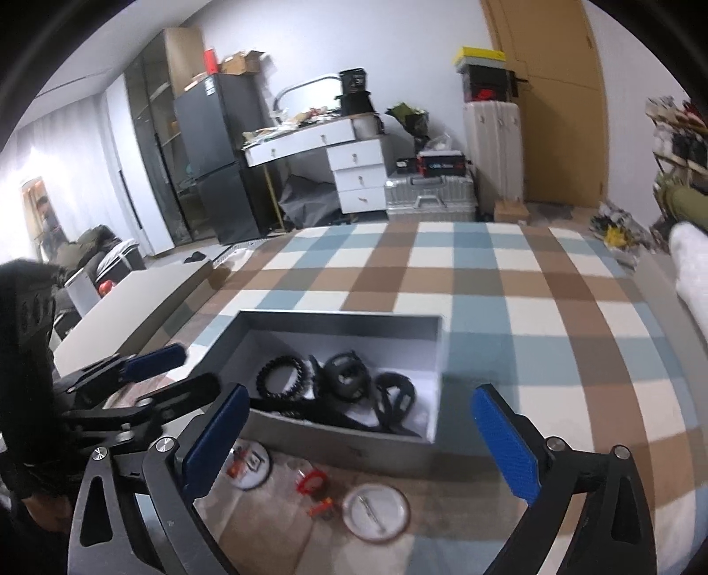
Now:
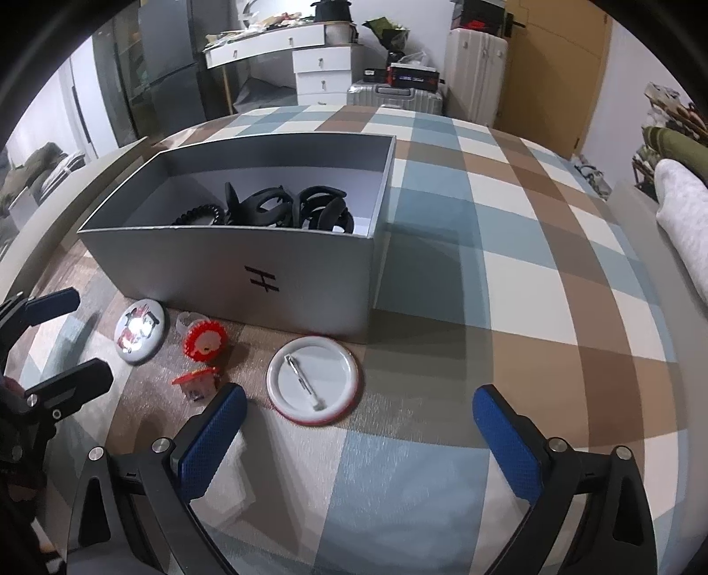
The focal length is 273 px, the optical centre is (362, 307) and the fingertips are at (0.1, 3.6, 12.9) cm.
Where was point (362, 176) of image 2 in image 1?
[419, 342]
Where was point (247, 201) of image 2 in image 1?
[328, 367]
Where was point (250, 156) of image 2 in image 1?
[323, 326]
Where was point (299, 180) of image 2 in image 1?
[368, 346]
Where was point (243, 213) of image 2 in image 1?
[327, 379]
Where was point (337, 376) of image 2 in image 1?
[394, 511]
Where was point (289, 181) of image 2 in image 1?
[359, 346]
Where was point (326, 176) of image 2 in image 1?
[390, 344]
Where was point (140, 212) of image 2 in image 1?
[230, 364]
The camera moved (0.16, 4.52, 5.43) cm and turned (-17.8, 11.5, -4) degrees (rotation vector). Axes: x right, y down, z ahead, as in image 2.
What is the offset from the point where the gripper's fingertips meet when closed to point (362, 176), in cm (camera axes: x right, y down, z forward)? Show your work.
Same point in image 1: (419, 342)
Lens distortion: too large to triangulate
Estimated depth ~ 15.3 cm
Right of the camera ~ 0.0 cm
Down from the camera ~ -8.0 cm
Offset = (right, down, depth) - fingertips = (0.0, -8.0, 15.3) - (0.1, 3.6, 12.9) = (-0.1, -11.6, 2.4) cm
Between the fingers? no
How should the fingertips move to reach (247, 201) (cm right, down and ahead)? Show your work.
Same point in image 1: (328, 367)
Lens distortion: too large to triangulate
Estimated depth ~ 14.1 cm
Right of the camera ~ -6.7 cm
Down from the camera ~ -6.2 cm
Offset = (right, down, depth) - fingertips = (-6.7, -6.2, 14.1) - (0.1, 3.6, 12.9) = (-6.8, -9.8, 1.2) cm
Between the fingers? no
